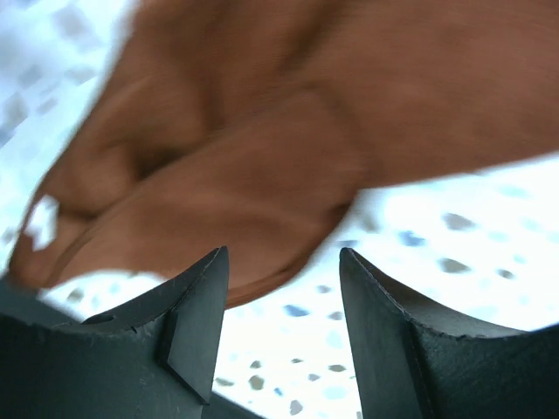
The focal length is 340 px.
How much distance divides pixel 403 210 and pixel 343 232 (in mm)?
40

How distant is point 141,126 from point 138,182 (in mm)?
31

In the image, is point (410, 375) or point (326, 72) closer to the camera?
point (410, 375)

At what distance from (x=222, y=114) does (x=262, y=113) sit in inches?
0.98

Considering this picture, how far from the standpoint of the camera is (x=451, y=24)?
163mm

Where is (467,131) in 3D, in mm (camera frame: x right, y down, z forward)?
(96, -44, 181)

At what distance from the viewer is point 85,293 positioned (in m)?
0.30

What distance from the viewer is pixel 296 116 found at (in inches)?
7.51

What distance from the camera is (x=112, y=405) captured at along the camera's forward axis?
57mm

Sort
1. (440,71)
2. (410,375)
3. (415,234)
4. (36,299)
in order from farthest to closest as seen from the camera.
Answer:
(36,299) → (415,234) → (440,71) → (410,375)

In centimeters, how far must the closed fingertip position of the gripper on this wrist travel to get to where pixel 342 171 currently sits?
6.9

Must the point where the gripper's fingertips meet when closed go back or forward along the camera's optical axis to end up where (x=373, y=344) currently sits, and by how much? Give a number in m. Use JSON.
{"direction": "back", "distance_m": 0.057}

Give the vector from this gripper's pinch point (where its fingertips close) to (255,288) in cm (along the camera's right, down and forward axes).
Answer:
(-1.9, 3.0, 7.6)

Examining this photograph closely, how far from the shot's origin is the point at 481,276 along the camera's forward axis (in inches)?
8.59

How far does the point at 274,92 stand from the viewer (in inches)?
7.46

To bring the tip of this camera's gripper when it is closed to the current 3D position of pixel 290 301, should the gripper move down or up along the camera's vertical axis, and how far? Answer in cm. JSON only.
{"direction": "down", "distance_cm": 4.7}

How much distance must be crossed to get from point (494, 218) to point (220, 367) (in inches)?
9.54

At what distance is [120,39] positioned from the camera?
0.21 m

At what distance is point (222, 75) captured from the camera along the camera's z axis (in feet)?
0.63

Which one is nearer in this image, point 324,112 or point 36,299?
point 324,112

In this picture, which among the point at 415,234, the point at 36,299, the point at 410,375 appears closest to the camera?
the point at 410,375

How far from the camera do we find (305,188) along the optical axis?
193 millimetres

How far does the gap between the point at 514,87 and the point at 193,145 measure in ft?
0.56

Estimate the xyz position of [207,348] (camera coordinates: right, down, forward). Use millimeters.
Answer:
(-25, 43, 109)

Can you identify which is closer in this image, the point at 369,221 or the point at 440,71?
the point at 440,71

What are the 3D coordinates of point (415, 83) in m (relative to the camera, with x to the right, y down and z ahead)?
(0.066, -0.067, 0.175)

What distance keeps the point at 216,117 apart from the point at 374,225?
0.387 ft
